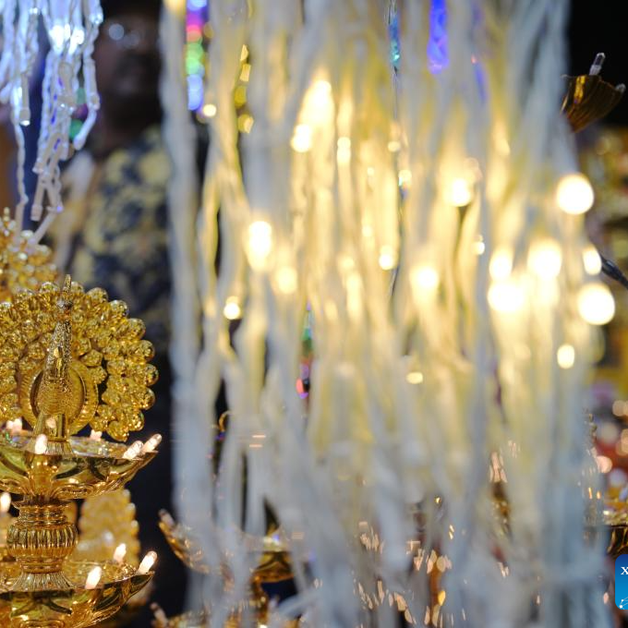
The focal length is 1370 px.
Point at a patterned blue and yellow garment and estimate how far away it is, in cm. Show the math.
Position in the image: (121, 229)
Opposite edges: (110, 153), (157, 365)
Size in the image = √((157 - 110)² + (365 - 153)²) = 217 px
Physical size ≈ 48.0 cm
Depth = focal length · physical size / size in the image = 1370 · 48.0 / 217 = 303.0 cm
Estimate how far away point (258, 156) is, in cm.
159.0
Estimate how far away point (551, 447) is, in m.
1.531
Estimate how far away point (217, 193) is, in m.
1.625
